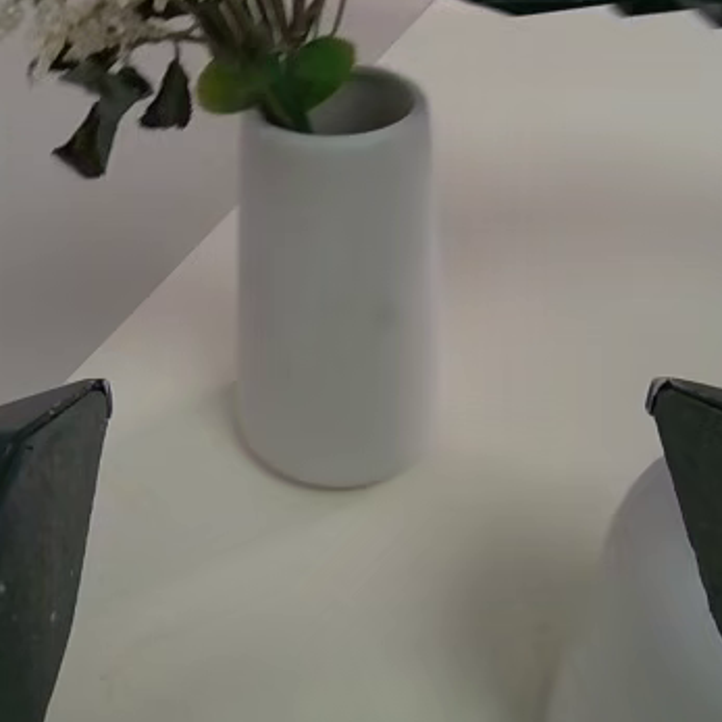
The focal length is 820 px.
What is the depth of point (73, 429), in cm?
8.7
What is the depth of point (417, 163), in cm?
24.3
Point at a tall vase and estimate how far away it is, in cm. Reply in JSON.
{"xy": [338, 248], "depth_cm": 24.4}
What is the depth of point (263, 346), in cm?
27.1
